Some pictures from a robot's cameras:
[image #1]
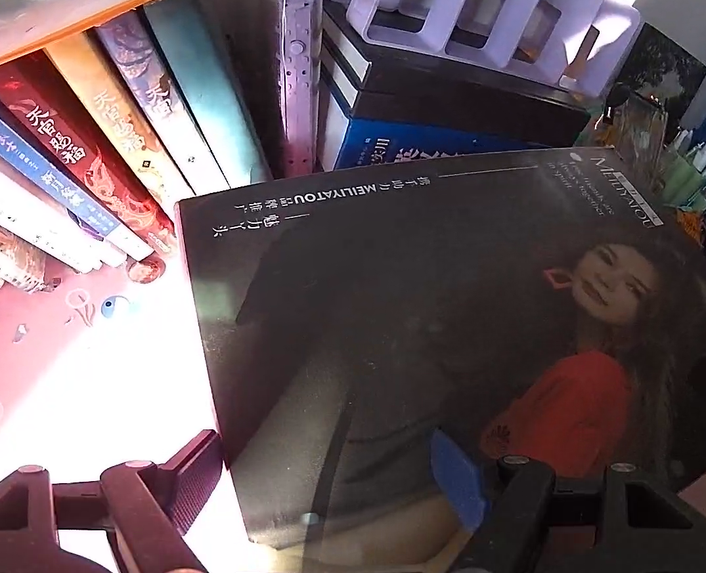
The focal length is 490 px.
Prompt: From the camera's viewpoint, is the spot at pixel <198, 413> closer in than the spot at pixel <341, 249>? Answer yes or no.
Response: No.

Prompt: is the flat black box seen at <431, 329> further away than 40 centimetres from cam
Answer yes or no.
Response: No.

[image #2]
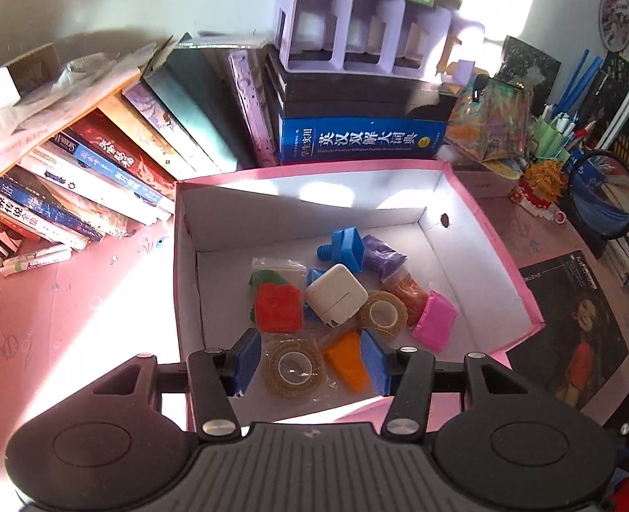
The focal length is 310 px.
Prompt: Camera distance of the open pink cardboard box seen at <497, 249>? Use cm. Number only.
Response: 26.4

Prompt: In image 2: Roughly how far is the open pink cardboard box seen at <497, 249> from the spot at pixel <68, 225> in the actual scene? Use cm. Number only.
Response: 47.4

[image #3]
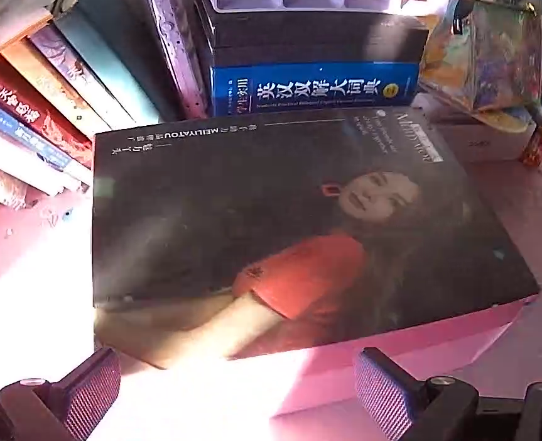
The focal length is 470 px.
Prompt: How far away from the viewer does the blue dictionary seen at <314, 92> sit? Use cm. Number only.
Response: 45.2

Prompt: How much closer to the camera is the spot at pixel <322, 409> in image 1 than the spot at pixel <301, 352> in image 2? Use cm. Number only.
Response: 10.0

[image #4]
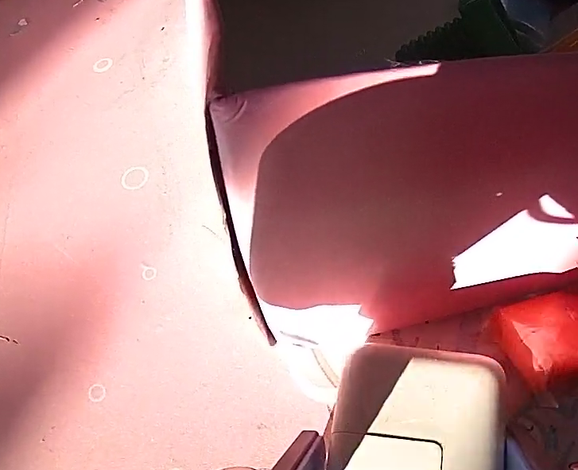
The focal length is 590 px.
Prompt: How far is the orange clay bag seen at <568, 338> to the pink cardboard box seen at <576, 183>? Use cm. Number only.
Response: 5.6

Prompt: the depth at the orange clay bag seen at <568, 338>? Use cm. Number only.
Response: 16.0

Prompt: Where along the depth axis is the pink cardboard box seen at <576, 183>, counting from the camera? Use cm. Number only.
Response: 12.8

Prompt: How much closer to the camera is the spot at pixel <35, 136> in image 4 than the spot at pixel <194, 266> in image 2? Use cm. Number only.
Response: 6.4

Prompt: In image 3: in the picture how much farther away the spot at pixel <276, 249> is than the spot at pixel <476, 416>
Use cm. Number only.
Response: 19.9

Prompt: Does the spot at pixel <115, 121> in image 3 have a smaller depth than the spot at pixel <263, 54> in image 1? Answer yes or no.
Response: No.

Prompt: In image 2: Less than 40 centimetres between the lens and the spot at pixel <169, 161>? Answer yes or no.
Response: Yes.

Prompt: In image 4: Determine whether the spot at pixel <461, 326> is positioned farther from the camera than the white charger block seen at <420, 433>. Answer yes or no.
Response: Yes.

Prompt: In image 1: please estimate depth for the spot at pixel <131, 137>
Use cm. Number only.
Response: 25.1

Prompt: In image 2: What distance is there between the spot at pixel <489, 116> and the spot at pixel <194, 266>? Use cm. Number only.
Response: 43.7

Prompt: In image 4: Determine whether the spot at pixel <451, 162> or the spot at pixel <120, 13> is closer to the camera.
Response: spot at pixel <451, 162>

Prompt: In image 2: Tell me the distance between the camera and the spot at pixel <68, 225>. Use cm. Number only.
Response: 29.1

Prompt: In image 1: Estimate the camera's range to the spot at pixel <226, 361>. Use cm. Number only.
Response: 16.9

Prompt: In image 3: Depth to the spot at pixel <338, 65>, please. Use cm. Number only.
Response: 43.8

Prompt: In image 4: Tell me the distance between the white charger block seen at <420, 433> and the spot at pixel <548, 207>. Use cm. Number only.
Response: 6.4

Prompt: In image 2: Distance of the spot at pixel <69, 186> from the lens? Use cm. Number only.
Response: 26.4

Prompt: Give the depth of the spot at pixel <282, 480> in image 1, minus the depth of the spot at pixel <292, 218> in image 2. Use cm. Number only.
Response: -18.6

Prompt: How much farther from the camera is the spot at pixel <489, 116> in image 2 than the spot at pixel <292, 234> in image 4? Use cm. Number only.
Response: 24.1

